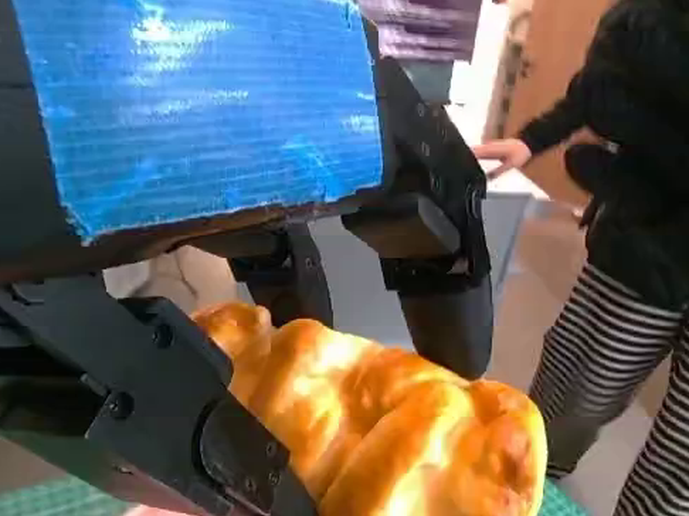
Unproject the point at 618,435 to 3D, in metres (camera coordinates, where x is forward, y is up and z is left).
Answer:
(1.420, -0.478, -0.737)

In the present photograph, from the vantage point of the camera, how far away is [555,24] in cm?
278.8

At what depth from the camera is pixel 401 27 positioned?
1151 millimetres

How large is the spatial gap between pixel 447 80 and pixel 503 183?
0.379m

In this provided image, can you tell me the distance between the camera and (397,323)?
1.027 m

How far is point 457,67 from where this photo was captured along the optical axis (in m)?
1.218

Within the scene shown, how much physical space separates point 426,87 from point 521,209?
0.439 m

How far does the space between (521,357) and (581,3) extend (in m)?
1.898

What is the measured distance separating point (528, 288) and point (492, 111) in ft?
4.597

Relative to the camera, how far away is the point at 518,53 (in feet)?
9.896

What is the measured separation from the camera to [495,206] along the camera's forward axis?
90.8 cm

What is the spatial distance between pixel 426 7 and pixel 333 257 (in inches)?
22.11

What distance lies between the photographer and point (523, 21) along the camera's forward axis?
116.67 inches

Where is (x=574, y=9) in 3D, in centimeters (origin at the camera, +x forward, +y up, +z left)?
(267.9, 121.2, -112.3)

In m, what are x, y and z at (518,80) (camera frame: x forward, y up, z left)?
(3.050, 0.981, -0.960)

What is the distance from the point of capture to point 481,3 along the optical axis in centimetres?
115.3

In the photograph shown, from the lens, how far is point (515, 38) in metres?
3.024
